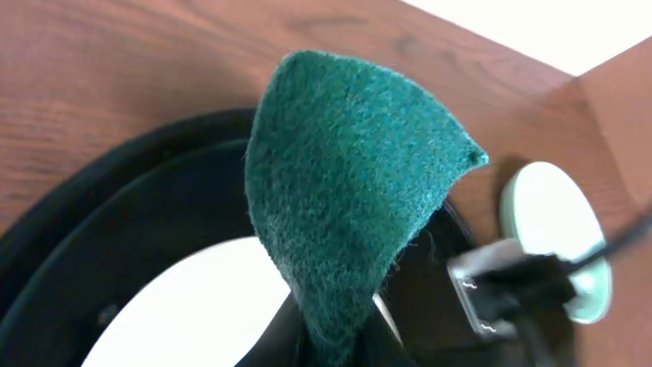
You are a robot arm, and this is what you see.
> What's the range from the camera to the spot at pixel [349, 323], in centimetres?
6.9 centimetres.
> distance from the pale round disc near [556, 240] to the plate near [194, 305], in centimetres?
42.6 centimetres.
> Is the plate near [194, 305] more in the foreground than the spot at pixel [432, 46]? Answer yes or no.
Yes.
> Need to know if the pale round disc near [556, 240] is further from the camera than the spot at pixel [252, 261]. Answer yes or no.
Yes.
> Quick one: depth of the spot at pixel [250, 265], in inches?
8.0 inches.
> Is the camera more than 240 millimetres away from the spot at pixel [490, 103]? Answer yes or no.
Yes.
